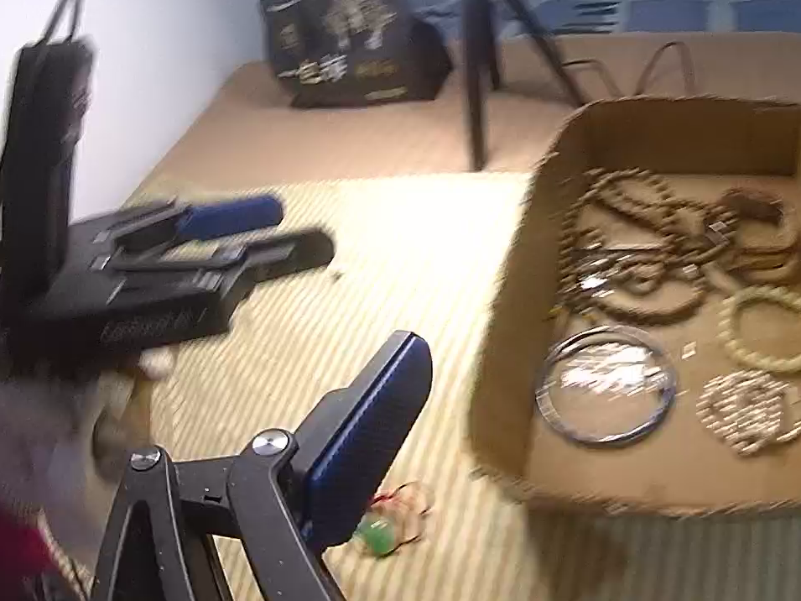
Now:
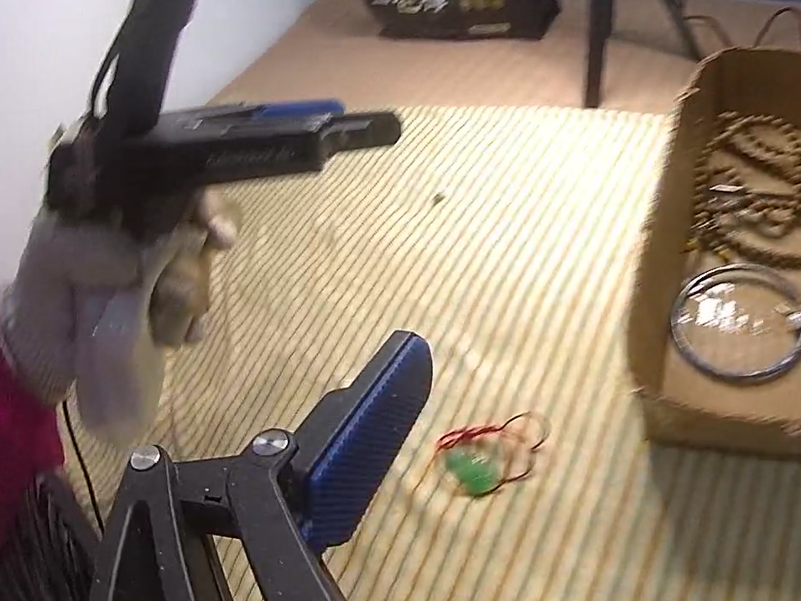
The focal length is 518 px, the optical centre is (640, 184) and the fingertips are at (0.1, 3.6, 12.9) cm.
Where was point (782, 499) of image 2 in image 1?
[652, 556]
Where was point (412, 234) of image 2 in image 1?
[315, 313]
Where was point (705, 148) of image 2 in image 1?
[570, 209]
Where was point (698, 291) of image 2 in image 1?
[564, 357]
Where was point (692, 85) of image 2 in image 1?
[550, 149]
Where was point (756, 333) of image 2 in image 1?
[622, 395]
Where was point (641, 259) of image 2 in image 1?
[483, 341]
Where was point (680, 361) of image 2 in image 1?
[545, 429]
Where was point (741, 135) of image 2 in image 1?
[608, 191]
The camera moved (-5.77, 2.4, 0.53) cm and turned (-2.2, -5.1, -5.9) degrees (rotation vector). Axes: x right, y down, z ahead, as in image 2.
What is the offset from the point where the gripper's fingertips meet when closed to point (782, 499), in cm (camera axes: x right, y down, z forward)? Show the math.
Same point in image 1: (652, 556)
Lens distortion: too large to triangulate
Estimated depth ≈ 19.4 cm
Right of the camera ≈ 6.3 cm
Down from the camera ≈ 14.1 cm
Offset = (right, down, depth) − fingertips = (6.3, 14.1, 19.4) − (0.1, 3.6, 12.9) = (6.2, 10.5, 6.5) cm
Would the fingertips close on that exact spot? no
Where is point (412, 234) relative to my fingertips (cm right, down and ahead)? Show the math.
Same point in image 1: (315, 313)
Lens distortion: too large to triangulate
Estimated depth ≈ 32.8 cm
Right of the camera ≈ -15.6 cm
Down from the camera ≈ 3.4 cm
Offset = (right, down, depth) − fingertips = (-15.6, 3.4, 32.8) − (0.1, 3.6, 12.9) = (-15.7, -0.2, 19.9) cm
Would the fingertips close on that exact spot? no
